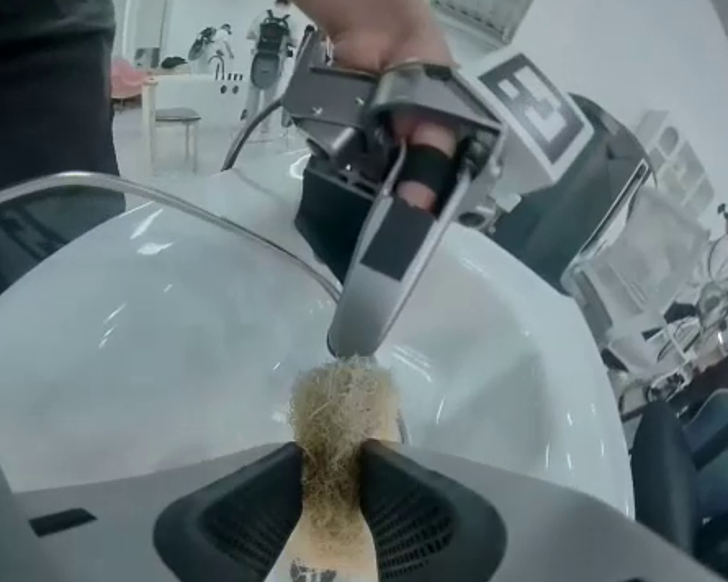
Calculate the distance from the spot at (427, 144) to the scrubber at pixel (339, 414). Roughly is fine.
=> The distance is about 12 centimetres.
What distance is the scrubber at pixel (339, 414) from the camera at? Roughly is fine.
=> I'd say 9 centimetres.
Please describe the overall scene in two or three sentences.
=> A gripper at the bottom of the view holds a tan, fibrous scrubbing item over a glossy white basin, while a second, hand-operated metal gripper reaches in from above. A curved metal tube extends over the basin on the left. The bright room behind contains a chair, people in the distance and assorted equipment on the right.
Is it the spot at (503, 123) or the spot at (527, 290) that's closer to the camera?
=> The spot at (503, 123) is closest.
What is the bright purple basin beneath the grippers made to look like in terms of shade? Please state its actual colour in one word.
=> White.
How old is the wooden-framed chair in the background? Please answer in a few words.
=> The photo cannot show that.
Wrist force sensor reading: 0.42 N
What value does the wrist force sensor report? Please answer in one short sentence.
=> The wrist force sensor reports 0.42 N.
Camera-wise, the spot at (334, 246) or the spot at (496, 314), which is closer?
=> It looks like the spot at (334, 246) is nearer.
